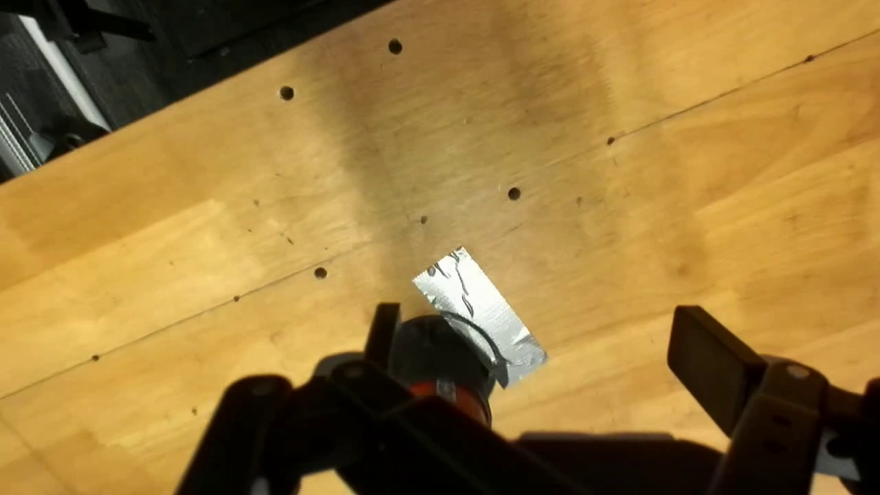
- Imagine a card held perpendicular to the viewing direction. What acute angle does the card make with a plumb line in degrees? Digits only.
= 71
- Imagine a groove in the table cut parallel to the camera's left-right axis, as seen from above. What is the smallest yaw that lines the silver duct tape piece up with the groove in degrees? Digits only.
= 53
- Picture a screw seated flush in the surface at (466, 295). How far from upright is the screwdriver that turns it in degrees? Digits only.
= 1
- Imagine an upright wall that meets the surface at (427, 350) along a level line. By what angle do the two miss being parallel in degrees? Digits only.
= 6
